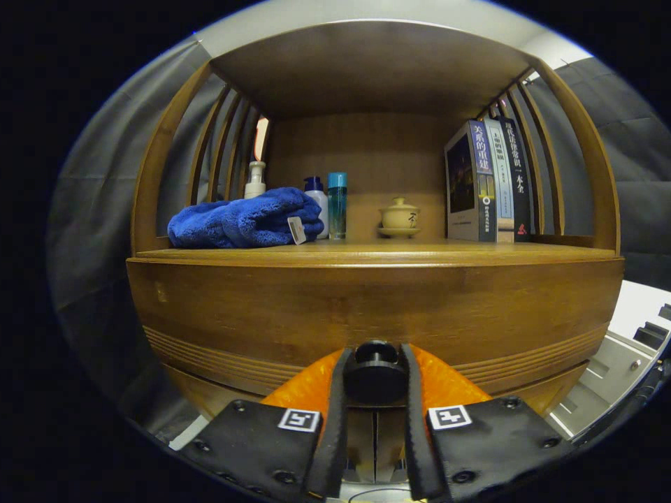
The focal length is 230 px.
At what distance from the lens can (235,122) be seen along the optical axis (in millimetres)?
367

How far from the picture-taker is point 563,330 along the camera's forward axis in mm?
118

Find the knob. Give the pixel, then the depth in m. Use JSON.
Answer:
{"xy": [375, 372], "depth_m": 0.107}

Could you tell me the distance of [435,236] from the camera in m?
0.50

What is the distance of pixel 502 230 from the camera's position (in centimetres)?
29.3

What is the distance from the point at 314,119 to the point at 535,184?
0.55 m

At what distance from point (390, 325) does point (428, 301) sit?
0.03 meters

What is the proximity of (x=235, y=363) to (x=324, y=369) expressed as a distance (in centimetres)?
10.6

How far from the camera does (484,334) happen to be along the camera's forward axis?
136mm

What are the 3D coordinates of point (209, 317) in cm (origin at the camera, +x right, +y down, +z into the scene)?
(-11.2, 6.2, 16.8)

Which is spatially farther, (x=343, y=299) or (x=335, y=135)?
(x=335, y=135)

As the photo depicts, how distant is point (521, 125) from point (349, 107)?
0.41 metres

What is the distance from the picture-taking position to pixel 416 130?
0.48m

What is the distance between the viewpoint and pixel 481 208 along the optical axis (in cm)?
30.1

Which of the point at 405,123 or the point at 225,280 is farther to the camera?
the point at 405,123

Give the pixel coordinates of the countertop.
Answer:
(377, 253)

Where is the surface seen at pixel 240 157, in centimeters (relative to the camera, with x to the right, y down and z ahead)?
(-21.2, -22.7, 42.1)

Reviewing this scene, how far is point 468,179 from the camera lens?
1.091ft

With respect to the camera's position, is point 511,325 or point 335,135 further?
point 335,135
